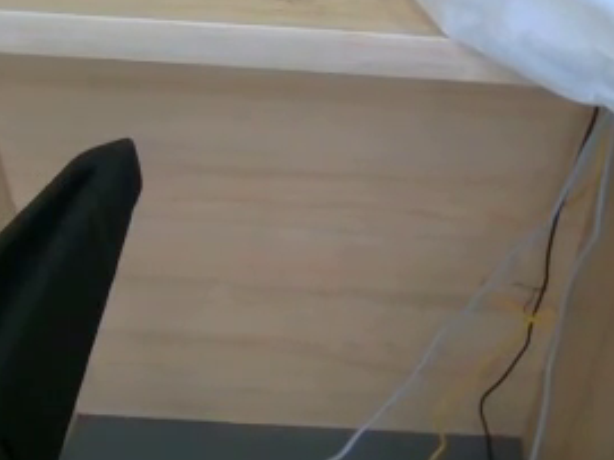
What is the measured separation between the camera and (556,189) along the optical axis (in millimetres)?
842

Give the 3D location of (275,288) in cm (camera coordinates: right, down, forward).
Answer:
(-4.1, 7.9, 100.6)

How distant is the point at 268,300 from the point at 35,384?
93.1 centimetres

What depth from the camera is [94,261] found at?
115mm

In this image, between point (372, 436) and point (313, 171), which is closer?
point (313, 171)

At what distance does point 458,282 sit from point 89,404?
643 mm

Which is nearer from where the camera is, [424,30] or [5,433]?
[5,433]

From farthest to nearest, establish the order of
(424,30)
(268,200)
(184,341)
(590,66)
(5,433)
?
(184,341), (268,200), (424,30), (590,66), (5,433)

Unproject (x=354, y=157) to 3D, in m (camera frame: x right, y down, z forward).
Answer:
(0.057, -0.085, 0.854)

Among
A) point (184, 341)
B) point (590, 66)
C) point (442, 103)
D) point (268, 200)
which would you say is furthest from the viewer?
point (184, 341)

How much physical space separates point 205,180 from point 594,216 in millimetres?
463

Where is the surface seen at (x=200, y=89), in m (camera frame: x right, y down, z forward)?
(-0.117, -0.157, 0.823)

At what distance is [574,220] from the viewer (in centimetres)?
83.8

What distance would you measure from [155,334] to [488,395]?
1.632ft

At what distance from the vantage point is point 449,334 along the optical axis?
101.0 cm

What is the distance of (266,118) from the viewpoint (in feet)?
2.742

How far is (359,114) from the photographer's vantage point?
81.6 centimetres

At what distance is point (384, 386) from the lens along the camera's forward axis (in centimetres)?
110.7

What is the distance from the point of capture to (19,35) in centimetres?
31.9

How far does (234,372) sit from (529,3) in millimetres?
950

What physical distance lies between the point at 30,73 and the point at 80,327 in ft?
2.632

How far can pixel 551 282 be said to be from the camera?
0.913 metres
